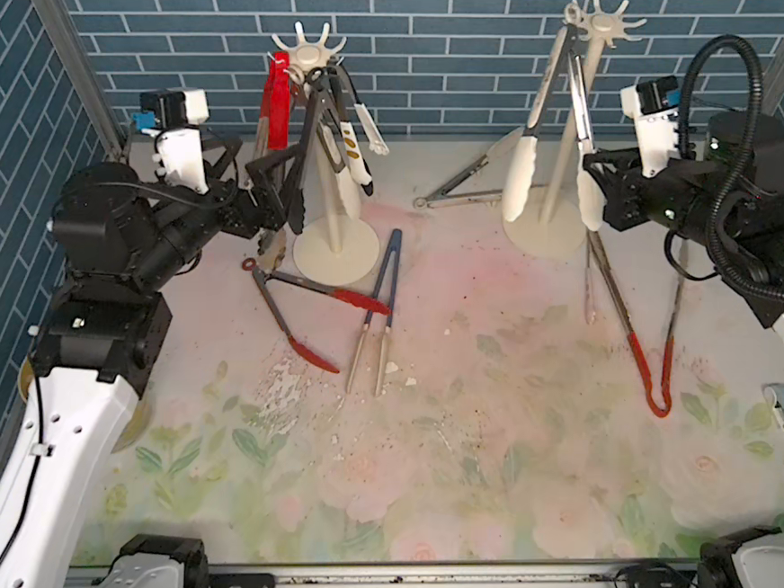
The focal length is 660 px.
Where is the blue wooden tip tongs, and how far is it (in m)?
(396, 236), 1.081 m
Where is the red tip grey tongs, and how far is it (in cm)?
(361, 301), 99.9 cm
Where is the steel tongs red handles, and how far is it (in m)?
(663, 408), 0.902 m
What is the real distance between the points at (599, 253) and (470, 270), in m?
0.206
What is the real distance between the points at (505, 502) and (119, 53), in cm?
92.2
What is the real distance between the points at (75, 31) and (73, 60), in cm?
5.2
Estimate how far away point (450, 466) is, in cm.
86.0
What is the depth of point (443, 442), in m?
0.879
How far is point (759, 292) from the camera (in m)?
0.516
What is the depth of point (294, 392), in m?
0.920
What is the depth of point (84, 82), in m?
1.128
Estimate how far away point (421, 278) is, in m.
1.043
